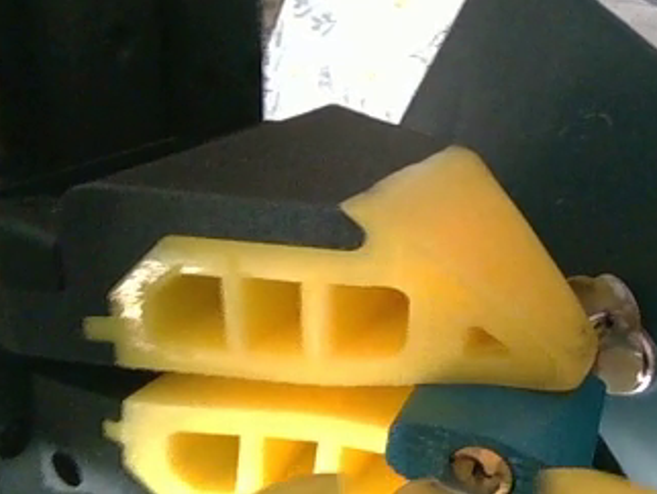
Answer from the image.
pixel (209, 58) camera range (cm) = 15
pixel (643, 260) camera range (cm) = 13
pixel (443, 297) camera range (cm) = 10
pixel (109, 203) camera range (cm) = 11
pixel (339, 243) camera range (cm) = 10
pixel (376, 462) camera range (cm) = 11
